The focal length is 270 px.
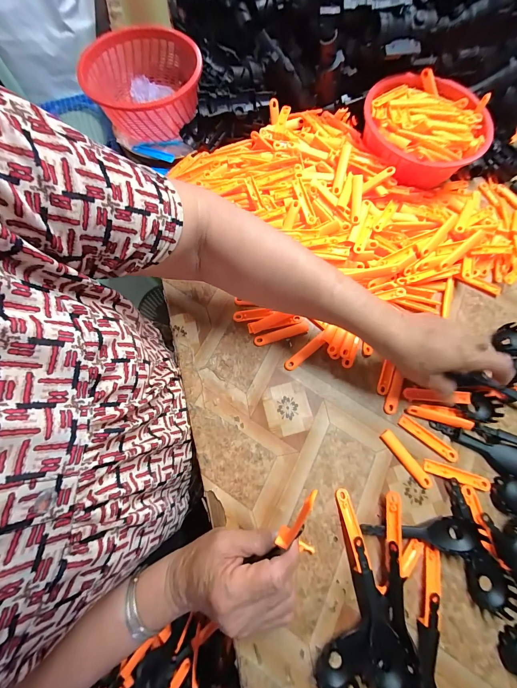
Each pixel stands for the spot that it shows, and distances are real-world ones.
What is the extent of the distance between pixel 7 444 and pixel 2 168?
148 millimetres

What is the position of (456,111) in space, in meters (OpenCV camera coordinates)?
(0.285, -0.335, 0.390)

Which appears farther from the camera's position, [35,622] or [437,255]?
[437,255]

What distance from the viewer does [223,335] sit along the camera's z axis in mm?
371

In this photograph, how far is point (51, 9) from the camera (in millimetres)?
758

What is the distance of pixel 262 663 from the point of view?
0.27m

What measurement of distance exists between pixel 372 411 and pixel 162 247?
1.004 ft

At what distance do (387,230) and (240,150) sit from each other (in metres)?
0.27

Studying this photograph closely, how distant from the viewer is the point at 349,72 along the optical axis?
41.5 centimetres

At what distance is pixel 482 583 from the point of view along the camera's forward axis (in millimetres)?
294

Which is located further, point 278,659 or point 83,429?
point 278,659

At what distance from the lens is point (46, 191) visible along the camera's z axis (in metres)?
0.16

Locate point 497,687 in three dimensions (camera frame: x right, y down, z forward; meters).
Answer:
(0.235, 0.338, 0.266)

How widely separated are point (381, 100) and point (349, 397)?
44.6 cm

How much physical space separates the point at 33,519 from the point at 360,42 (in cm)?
65.1

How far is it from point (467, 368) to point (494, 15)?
50.7cm

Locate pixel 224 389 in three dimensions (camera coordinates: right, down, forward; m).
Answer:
(-0.044, 0.059, 0.349)

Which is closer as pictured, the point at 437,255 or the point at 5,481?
the point at 5,481

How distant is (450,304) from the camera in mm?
395

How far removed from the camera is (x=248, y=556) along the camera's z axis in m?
0.26

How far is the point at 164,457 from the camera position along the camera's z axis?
0.29m

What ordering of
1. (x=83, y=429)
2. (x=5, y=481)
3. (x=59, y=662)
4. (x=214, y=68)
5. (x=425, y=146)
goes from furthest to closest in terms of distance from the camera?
(x=214, y=68) → (x=425, y=146) → (x=59, y=662) → (x=83, y=429) → (x=5, y=481)

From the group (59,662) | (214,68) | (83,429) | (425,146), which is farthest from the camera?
(214,68)
